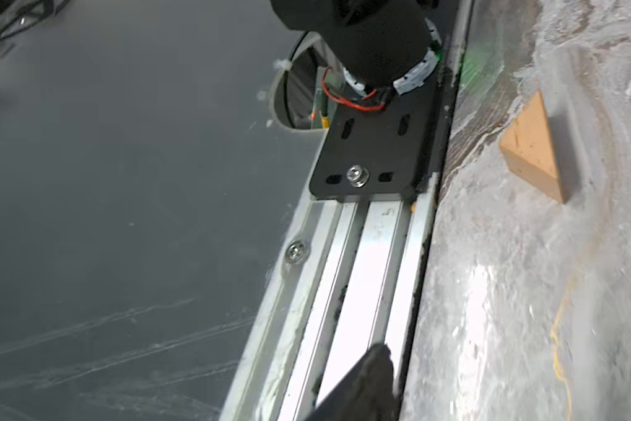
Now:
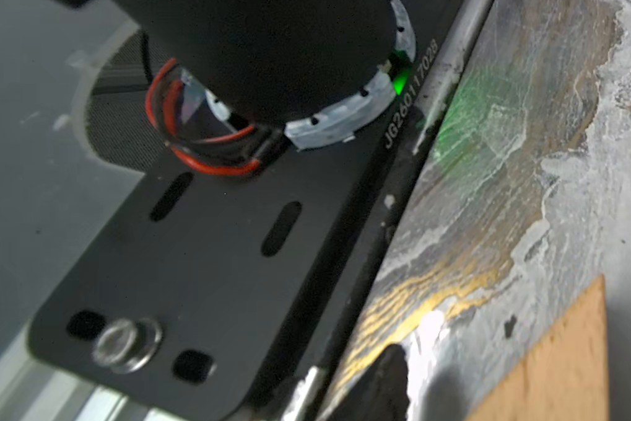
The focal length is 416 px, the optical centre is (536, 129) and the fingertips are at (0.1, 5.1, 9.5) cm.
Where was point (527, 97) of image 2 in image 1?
[500, 49]
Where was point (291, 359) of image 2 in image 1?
[424, 169]
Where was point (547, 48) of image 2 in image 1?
[506, 24]
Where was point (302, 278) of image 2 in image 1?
[420, 137]
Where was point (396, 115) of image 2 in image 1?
[439, 71]
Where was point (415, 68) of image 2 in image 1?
[442, 48]
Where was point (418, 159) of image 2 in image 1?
[454, 88]
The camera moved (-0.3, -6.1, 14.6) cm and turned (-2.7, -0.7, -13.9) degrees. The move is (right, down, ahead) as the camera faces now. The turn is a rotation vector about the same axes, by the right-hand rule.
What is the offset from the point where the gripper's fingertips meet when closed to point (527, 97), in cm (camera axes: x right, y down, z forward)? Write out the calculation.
Same point in image 1: (500, 49)
Lens distortion: small, but non-square pixels can throw off triangulation
Depth by eye: about 15.4 cm
Right of the camera = (x - centre x) * depth / focal length = (527 - 536) * 15.4 / 416 = -0.3 cm
Down from the camera = (y - centre y) * depth / focal length = (97 - 129) * 15.4 / 416 = -1.2 cm
From the fingertips = (right, down, depth) - fingertips = (-0.3, -1.2, 15.4) - (0.1, 5.1, 9.5) = (-0.4, -6.3, 5.9) cm
Would the fingertips close on that exact spot? no
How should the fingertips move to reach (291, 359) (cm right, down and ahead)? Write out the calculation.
Same point in image 1: (424, 169)
Lens distortion: small
With the camera's turn undone = (424, 169) rotated by (2.7, 0.7, 13.9) degrees = (426, 122)
Shift in y = 122 - 359 = -237 px
Pixels from centre = 122 - 129 = -7 px
Depth = (focal length * move down - pixels from centre * move ahead) / shift = (416 * (-6.1) - (-7) * 14.6) / (-237) = (-2537.6 - (-102.2)) / (-237) = -2435.4 / (-237) = 10.3 cm
Right of the camera: about -6.1 cm
Down from the camera: about 5.3 cm
From the fingertips = (right, down, depth) - fingertips = (-6.1, 5.3, 10.3) - (0.1, 5.1, 9.5) = (-6.2, 0.2, 0.8) cm
Would the fingertips close on that exact spot? no
